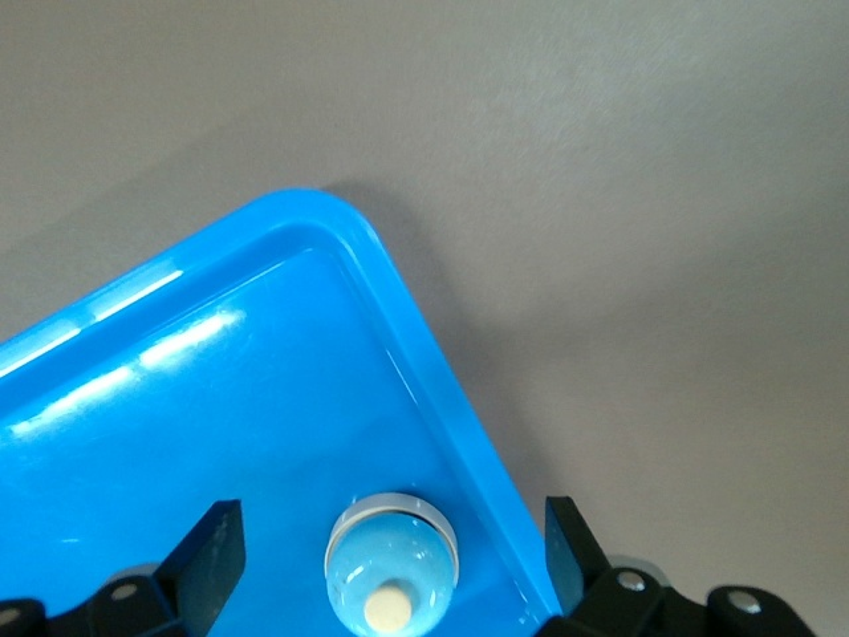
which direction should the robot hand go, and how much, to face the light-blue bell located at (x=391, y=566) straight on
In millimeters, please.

4 mm to the left, then 55 mm down

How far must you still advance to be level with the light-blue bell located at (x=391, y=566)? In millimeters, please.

Approx. 55 mm

